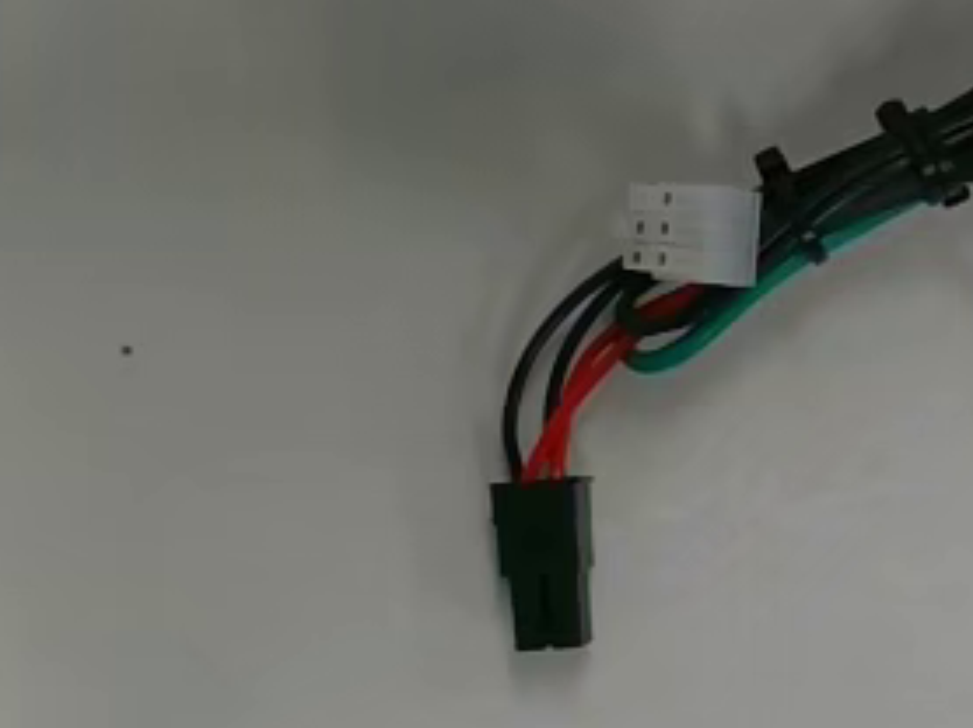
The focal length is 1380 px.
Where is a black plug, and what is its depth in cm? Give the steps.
Position in the image: (540, 544)
Edges: (540, 481), (540, 649)
Size in pixels = 649 - 481 = 168 px
Real size ≈ 2.5 cm
Depth = focal length * real size / size in pixels = 1380 * 2.5 / 168 = 20.5 cm
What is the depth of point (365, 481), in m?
0.223
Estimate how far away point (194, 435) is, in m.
0.225
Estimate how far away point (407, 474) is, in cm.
22.3
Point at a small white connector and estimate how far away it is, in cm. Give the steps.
Position in the image: (673, 232)
Edges: (687, 283), (693, 185)
Size in pixels = sqrt((693 - 687)^2 + (283 - 185)^2) = 98 px
Real size ≈ 1.4 cm
Depth = focal length * real size / size in pixels = 1380 * 1.4 / 98 = 19.7 cm
